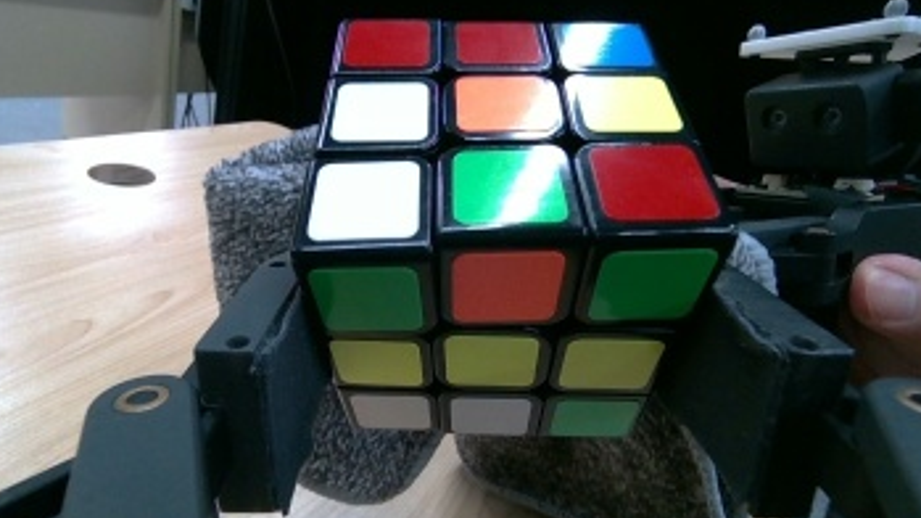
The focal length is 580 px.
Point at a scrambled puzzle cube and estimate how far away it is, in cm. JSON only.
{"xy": [502, 215], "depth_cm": 8.0}
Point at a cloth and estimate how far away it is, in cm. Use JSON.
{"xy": [257, 215], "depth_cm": 16.2}
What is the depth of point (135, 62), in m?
1.67
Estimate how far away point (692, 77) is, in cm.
106.6
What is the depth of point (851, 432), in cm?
6.7
